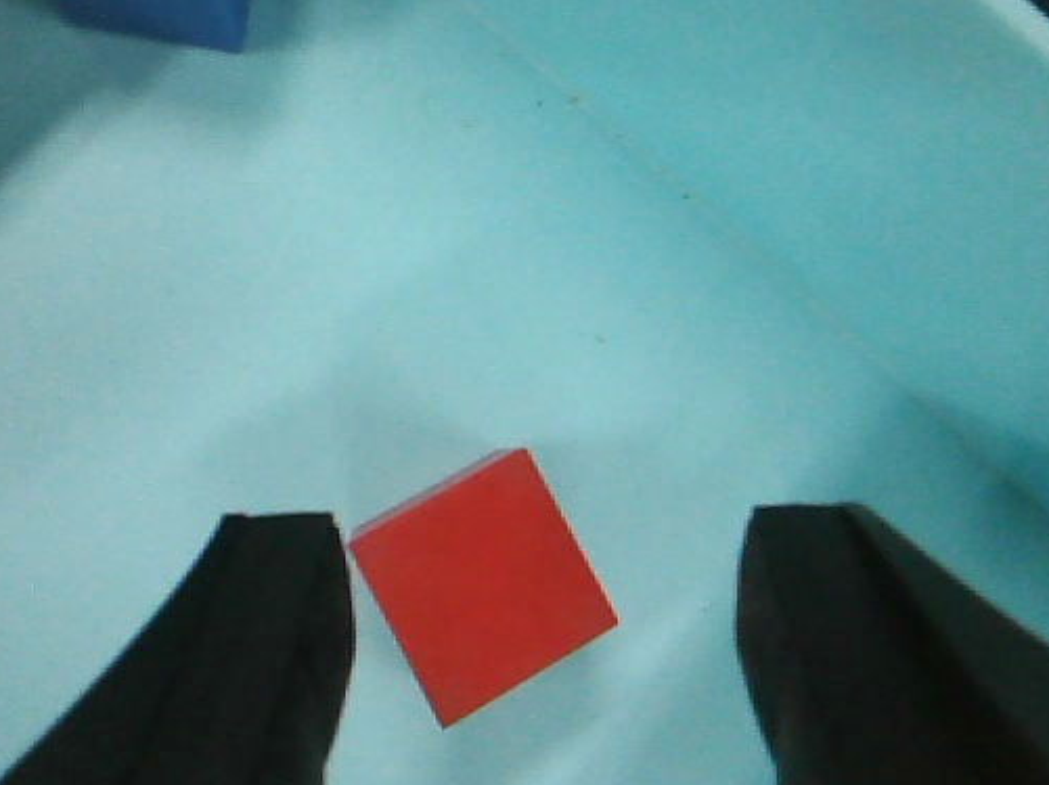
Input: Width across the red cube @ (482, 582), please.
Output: Approximately 3.5 centimeters
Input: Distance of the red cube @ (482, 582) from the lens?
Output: Approximately 18.2 centimeters
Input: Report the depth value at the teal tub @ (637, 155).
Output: Approximately 22.8 centimeters
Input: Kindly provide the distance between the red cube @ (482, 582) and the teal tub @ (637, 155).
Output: Approximately 9.9 centimeters
